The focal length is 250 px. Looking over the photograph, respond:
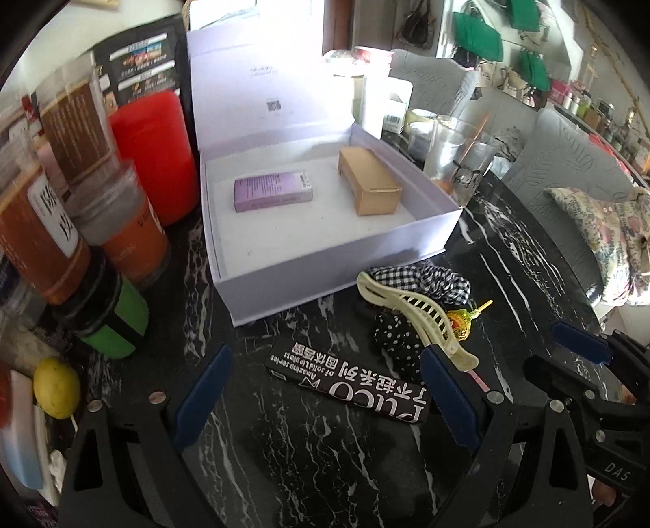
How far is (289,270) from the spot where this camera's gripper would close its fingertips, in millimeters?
58

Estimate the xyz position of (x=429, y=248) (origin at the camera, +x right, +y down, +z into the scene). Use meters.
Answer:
(0.105, -0.026, 0.232)

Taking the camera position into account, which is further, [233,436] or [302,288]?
[302,288]

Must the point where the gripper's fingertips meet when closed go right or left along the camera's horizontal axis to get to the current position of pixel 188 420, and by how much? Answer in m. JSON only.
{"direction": "left", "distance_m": 0.045}

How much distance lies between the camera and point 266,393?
0.530 feet

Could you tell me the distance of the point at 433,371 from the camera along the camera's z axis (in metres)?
0.094

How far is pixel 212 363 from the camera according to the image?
0.295 ft

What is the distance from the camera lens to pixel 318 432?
0.147m

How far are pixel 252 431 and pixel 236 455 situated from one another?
0.023 metres

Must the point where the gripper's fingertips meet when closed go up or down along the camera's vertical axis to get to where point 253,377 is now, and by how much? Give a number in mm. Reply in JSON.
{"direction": "down", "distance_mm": 41}

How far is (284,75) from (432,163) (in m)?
0.261

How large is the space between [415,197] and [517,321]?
0.179 meters

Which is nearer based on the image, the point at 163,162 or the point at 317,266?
the point at 317,266

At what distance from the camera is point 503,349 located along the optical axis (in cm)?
18.2

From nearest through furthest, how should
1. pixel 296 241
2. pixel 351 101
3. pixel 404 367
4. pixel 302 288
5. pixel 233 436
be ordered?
pixel 233 436
pixel 404 367
pixel 302 288
pixel 296 241
pixel 351 101

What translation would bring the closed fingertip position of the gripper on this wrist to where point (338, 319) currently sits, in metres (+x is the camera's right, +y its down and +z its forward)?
(0.012, 0.001, 0.069)

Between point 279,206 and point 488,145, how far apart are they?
0.249 metres

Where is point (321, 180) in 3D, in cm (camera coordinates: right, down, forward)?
(-0.3, -12.3, 30.8)

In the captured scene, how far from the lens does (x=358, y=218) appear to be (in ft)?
0.876

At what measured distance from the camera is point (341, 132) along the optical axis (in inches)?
12.79

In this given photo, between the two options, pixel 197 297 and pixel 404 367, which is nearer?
pixel 404 367

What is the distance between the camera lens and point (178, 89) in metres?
0.232

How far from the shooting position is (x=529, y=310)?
0.207 m

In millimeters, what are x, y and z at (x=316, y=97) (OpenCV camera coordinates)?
(-11, -263, 302)

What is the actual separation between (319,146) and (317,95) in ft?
0.281

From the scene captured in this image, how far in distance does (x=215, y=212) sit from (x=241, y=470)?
0.854 ft

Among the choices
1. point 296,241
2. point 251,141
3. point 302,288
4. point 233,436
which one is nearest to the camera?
point 233,436
